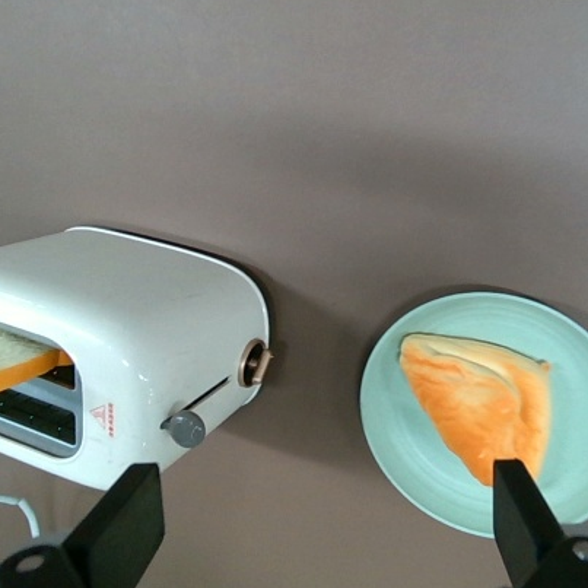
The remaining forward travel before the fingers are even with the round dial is 285 millimeters.
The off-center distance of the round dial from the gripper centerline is 83 millimeters left.
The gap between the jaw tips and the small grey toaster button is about 223 millimeters.
